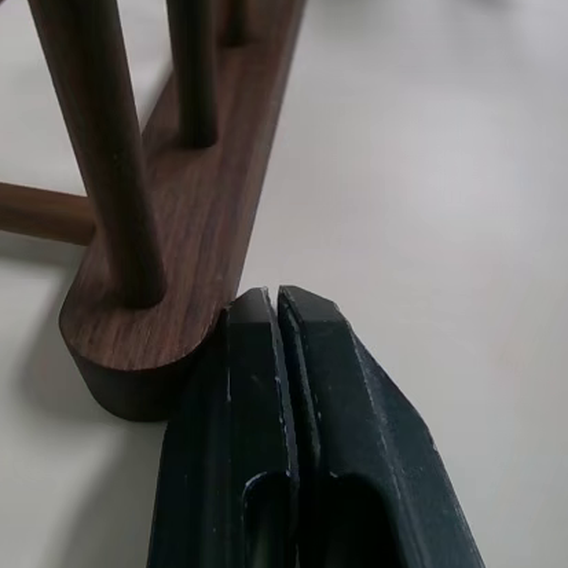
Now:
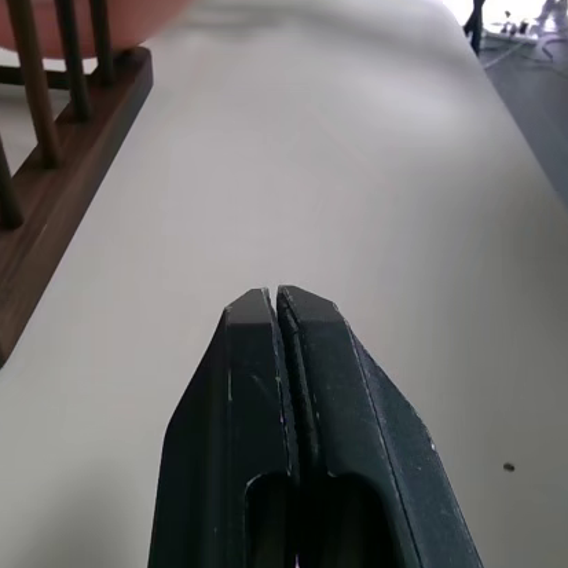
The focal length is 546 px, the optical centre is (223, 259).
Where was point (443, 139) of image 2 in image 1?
out of view
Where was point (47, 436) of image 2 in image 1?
[37, 471]
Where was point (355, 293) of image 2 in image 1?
[506, 241]
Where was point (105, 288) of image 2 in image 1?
hidden
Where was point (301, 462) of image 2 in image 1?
on the gripper
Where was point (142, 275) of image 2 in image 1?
hidden
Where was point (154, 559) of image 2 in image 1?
on the gripper
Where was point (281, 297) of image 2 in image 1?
on the gripper
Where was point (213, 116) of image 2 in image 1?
out of view
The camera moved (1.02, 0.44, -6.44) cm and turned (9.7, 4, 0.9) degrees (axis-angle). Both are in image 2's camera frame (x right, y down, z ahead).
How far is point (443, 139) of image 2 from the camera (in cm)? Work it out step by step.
Match in image 1: out of view, so can't triangulate
Estimated depth ≈ 28.1 cm
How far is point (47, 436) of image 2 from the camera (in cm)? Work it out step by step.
Match in image 1: (37, 471)
Lens distortion: small
Without the rotation = (37, 471) rotated by (-9.7, -4, -0.9) degrees = (-21, 598)
Disparity in y = 598 − 436 = 162 px
Pixels from centre = 598 − 259 = 339 px
Depth = (focal length × move down − pixels from centre × move ahead) ÷ disparity = (546 × 0.44 − 339 × (-6.44)) ÷ 162 = (240.24 − (-2183.16)) ÷ 162 = 2423.4 ÷ 162 = 15.0 cm
